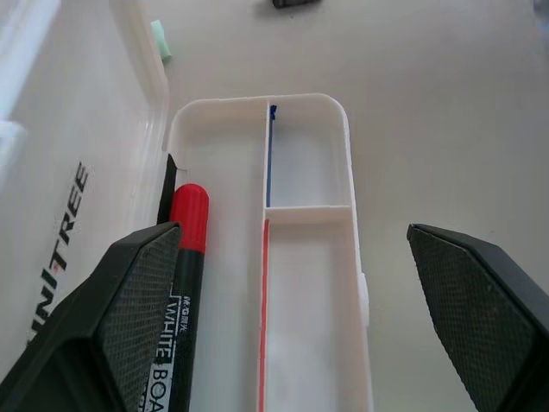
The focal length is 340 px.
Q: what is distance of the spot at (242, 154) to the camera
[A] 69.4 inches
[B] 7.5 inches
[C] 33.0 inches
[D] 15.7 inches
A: [B]
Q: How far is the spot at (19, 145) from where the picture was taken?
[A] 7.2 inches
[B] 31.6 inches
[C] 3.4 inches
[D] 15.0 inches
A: [C]
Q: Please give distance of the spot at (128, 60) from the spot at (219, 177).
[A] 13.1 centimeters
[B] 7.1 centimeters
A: [B]
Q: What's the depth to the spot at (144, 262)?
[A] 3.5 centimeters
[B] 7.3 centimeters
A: [B]
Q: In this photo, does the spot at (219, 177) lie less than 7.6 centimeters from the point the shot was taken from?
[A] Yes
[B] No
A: [B]
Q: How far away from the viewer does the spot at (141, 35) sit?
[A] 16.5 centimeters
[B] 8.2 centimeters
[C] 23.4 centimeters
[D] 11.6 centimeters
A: [A]
